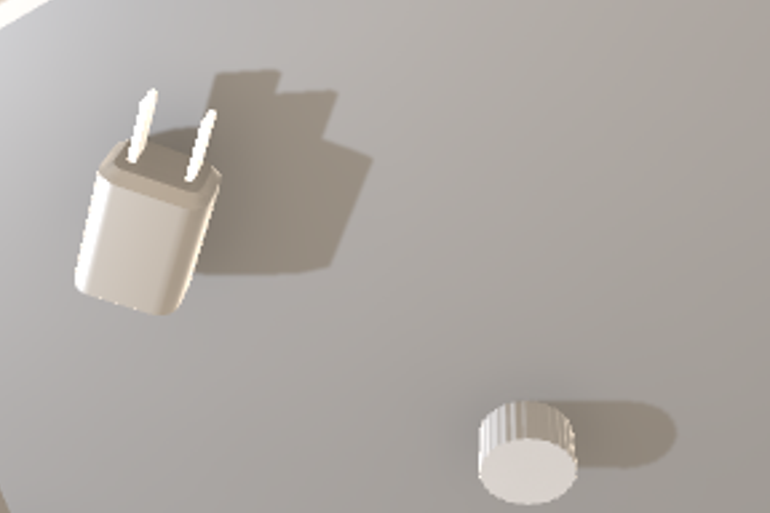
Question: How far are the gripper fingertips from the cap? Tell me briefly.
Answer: The gap is 15 centimetres.

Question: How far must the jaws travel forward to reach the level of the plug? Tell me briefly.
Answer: Looks like 10 centimetres.

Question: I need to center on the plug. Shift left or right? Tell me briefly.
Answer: Left, I think.

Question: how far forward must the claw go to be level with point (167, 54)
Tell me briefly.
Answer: About 11 centimetres along the axis.

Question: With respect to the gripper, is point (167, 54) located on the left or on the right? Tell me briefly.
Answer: For point (167, 54), it's left.

